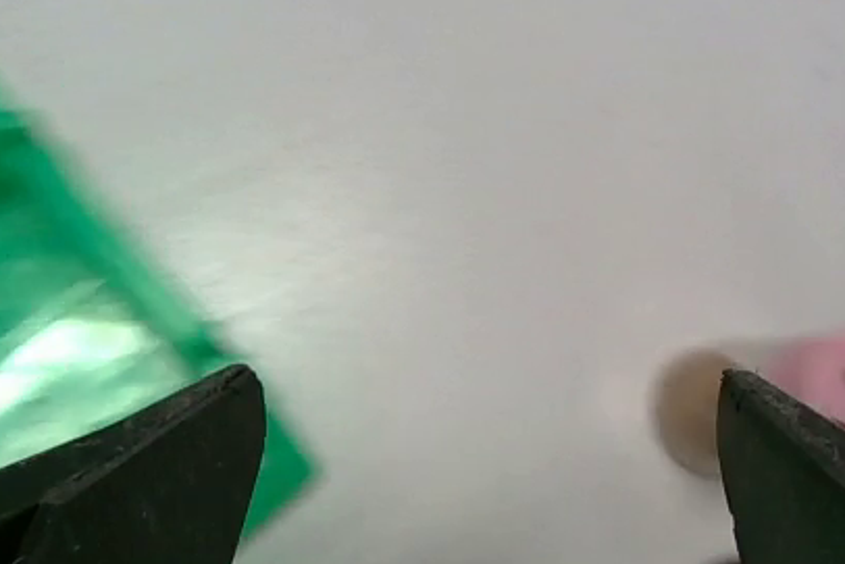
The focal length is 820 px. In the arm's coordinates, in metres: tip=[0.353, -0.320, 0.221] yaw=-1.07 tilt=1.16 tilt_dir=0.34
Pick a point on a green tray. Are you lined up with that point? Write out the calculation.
Green tray: at (23, 327)
Going straight down, the gripper lands at: (329, 448)
Gap right in the picture: about -0.119 m
Gap up in the picture: about 0.042 m
Picture right, in the arm's axes = (cos(yaw), sin(yaw)) = (cos(-1.07), sin(-1.07)) = (0.480, -0.877)
Picture up, in the arm's axes = (-sin(yaw), cos(yaw)) = (0.877, 0.480)
Move = gap right * picture right + gap up * picture up = -0.119 * (0.480, -0.877) + 0.042 * (0.877, 0.480) = (-0.020, 0.125) m
Goal = tip + move = (0.353, -0.320) + (-0.020, 0.125) = (0.333, -0.195) m
Distance to move = sqrt((-0.020)^2 + 0.125^2) = 0.127 m
Lined up (within 0.02 m)? 0.127 >= 0.02, so no
